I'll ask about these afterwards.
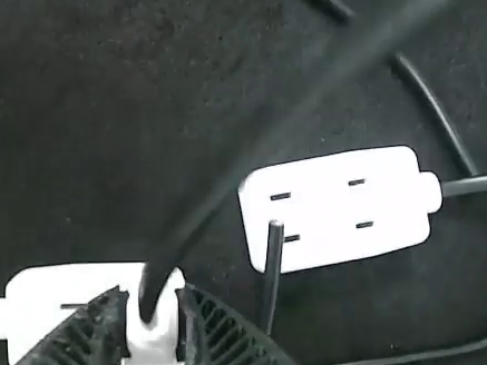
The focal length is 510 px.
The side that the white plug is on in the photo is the right.
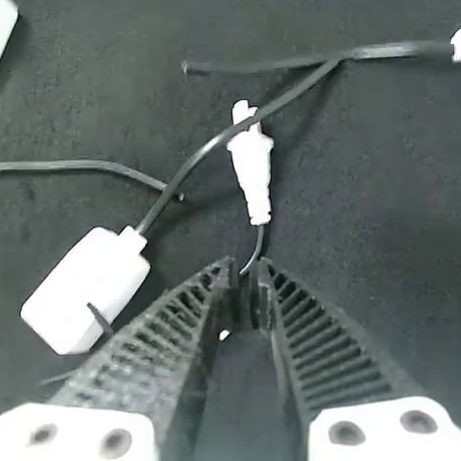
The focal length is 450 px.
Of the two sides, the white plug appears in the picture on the left.
